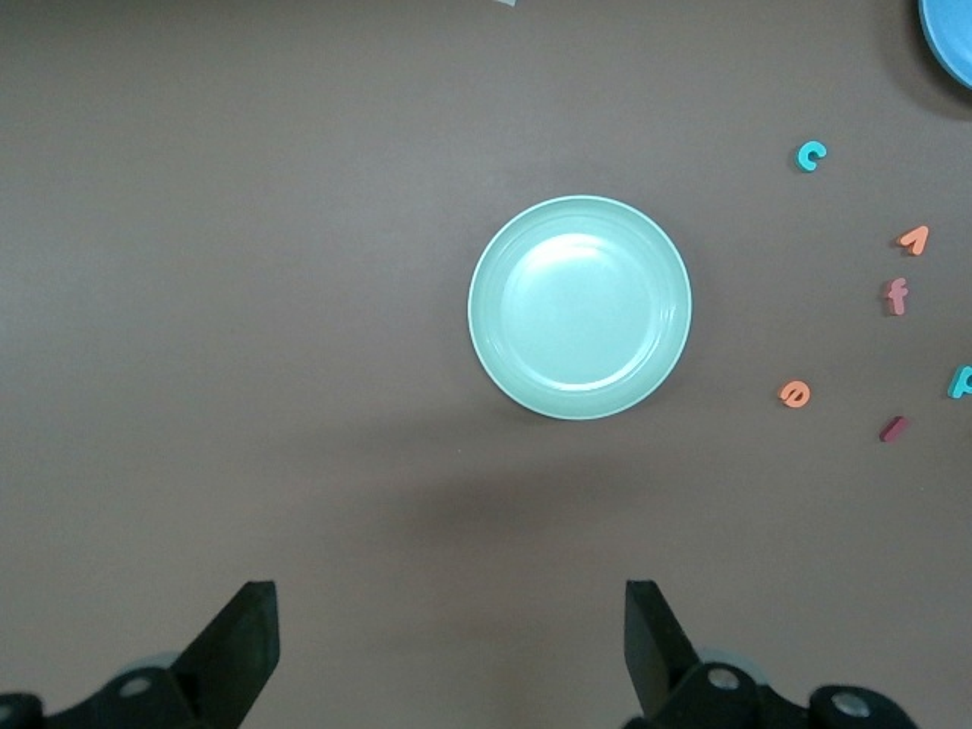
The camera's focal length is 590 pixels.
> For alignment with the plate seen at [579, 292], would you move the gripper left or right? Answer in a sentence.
In this image, the plate seen at [579, 292] sits on the gripper's right.
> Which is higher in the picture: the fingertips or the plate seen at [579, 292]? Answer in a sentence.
The plate seen at [579, 292] is higher in the picture.
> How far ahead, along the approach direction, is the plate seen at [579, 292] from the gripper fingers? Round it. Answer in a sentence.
In the pointing direction, the distance still to close between the jaws and the plate seen at [579, 292] is 0.38 meters.
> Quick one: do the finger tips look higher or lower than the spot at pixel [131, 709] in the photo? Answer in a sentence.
In the photo, the finger tips appear higher than the spot at pixel [131, 709].
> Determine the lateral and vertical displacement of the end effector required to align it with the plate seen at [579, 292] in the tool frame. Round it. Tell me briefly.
Go 0.09 meters to the right and 0.10 meters up.
